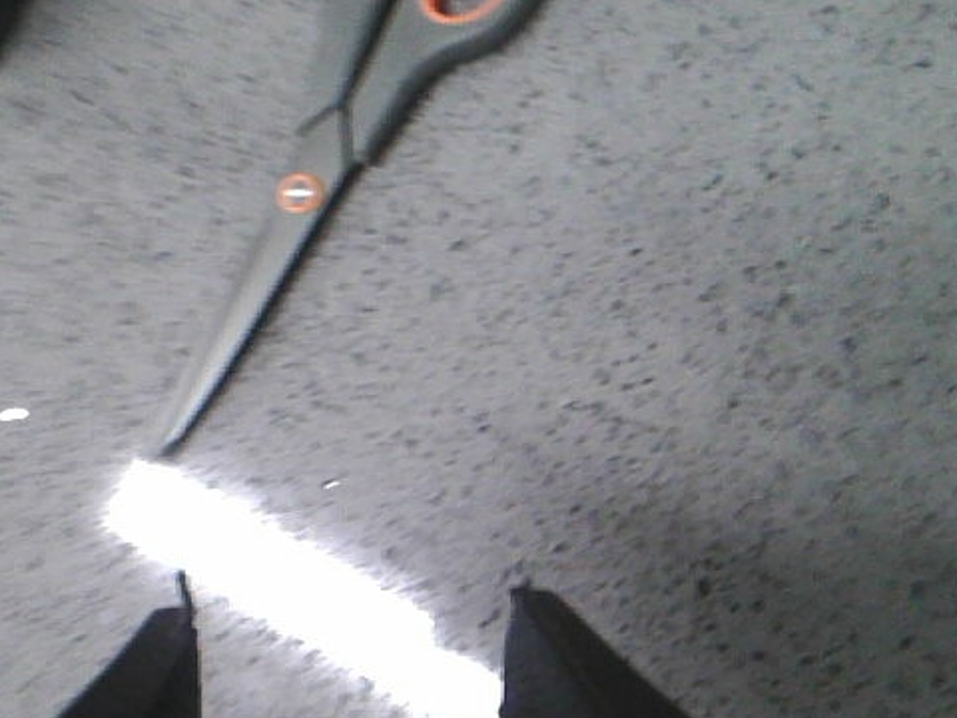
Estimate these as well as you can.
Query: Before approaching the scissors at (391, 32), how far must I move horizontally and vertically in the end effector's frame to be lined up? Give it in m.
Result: right by 0.011 m, then up by 0.072 m
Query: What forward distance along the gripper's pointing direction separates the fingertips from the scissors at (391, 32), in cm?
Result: 17.2 cm
